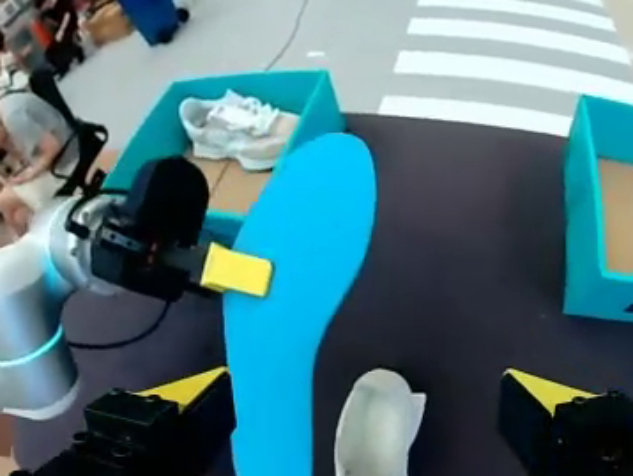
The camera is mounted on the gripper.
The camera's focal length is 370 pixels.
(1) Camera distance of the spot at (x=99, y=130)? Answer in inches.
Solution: 66.6 inches
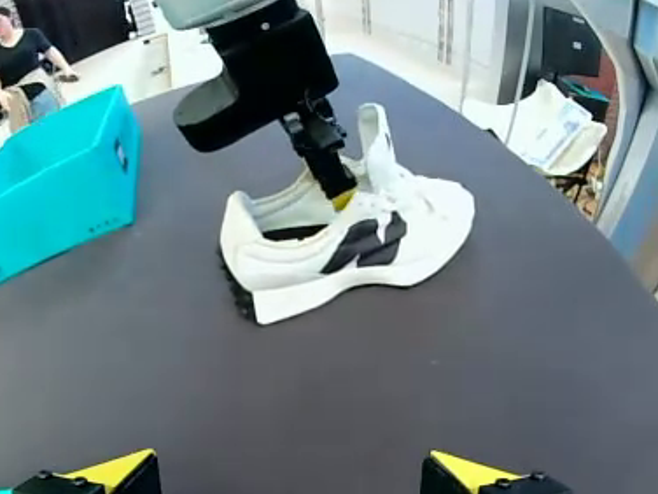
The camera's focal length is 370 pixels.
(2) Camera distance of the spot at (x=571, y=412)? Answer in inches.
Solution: 10.7 inches
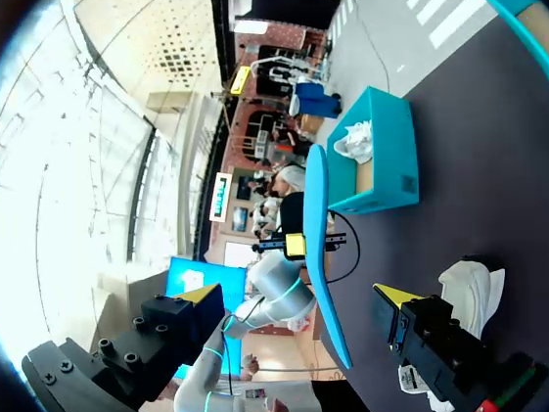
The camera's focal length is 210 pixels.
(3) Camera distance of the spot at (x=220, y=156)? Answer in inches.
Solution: 277.9 inches
